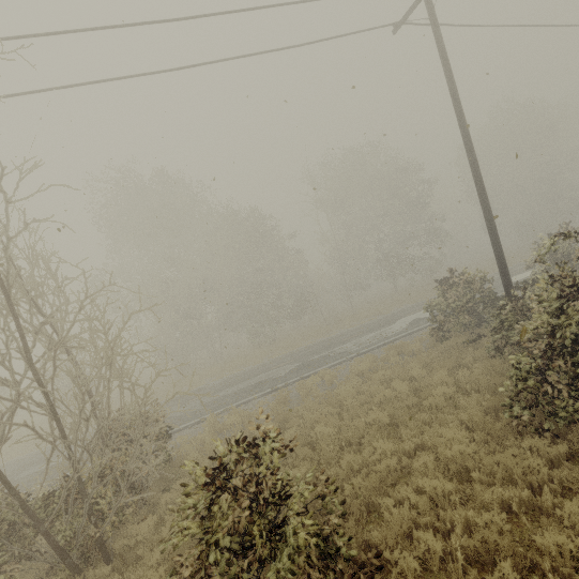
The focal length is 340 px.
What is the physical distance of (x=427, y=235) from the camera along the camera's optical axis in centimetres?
3319

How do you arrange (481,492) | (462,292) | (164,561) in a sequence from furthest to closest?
1. (462,292)
2. (164,561)
3. (481,492)

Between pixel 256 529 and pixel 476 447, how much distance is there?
5357 millimetres

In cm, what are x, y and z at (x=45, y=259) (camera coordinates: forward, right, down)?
(1008, -727, -87)

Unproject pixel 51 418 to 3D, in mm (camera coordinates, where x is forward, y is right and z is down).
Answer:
(7131, -5097, 2789)

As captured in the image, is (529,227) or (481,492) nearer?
(481,492)

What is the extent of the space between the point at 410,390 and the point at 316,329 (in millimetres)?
17285

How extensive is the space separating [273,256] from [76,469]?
2688cm

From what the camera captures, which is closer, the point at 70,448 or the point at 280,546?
the point at 280,546

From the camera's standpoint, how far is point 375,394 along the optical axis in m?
11.7

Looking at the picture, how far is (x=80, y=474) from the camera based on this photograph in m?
7.13

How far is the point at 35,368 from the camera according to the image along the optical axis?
23.2ft

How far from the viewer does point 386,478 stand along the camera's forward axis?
7.32m

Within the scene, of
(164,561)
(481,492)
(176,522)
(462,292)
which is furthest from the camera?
(462,292)

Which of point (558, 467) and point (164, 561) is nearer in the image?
point (558, 467)

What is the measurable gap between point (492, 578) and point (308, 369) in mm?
13264

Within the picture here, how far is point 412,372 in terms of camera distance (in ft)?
39.3

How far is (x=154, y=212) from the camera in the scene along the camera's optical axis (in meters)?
28.3

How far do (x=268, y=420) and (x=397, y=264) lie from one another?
2969 cm

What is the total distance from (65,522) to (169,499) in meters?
2.39

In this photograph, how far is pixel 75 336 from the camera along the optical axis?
362 inches
